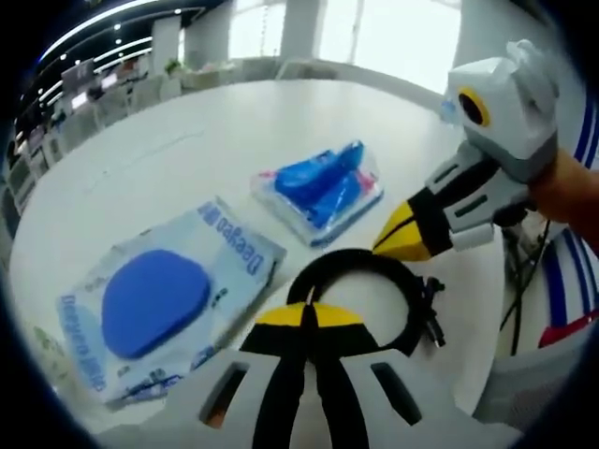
Tell me which of the point at column 402, row 230 and the point at column 144, row 224 sits nearer to the lens.
point at column 402, row 230
What is the depth separation between the point at column 384, row 145 and the point at column 373, row 85, the farther of the two? Measure in inches. Digits only.
54.7
Range to the point at column 453, row 302? Measure in inches. Digits only.
5.4
How far is it from the point at column 236, row 171 over to the point at column 402, row 230? Measure in inches. Digits only.
8.0
